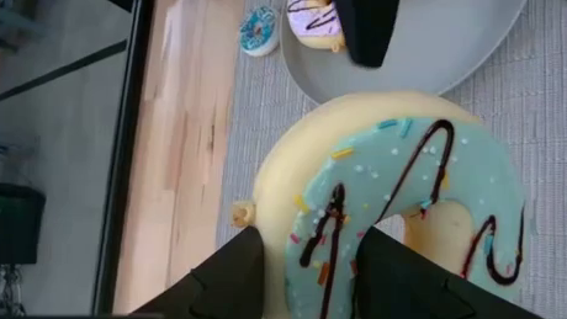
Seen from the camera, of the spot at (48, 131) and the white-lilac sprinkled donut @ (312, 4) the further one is the spot at (48, 131).
